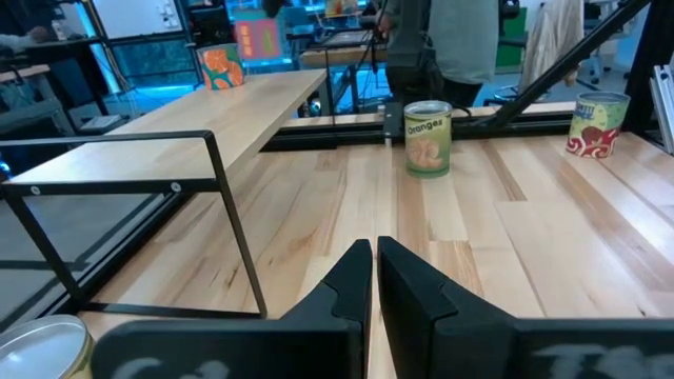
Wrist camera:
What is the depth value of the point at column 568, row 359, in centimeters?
3.6

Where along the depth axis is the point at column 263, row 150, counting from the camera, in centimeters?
67.4

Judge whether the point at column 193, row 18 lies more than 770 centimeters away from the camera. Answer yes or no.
No

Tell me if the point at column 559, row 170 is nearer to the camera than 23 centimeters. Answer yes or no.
No

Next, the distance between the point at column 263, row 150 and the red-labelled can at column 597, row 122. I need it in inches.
21.9

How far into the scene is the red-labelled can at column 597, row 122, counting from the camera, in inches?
19.3

